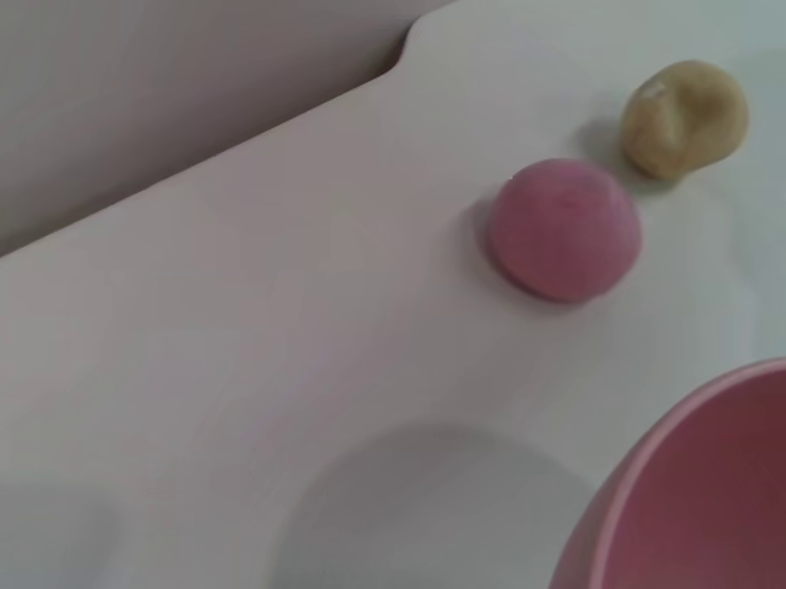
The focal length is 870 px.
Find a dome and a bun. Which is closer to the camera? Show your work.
Dome: at (566, 229), depth ≈ 36.2 cm
Bun: at (687, 117), depth ≈ 43.0 cm
Comparison: 36.2 < 43.0
Answer: dome
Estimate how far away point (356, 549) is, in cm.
29.4
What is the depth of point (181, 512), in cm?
28.9
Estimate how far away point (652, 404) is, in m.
0.360
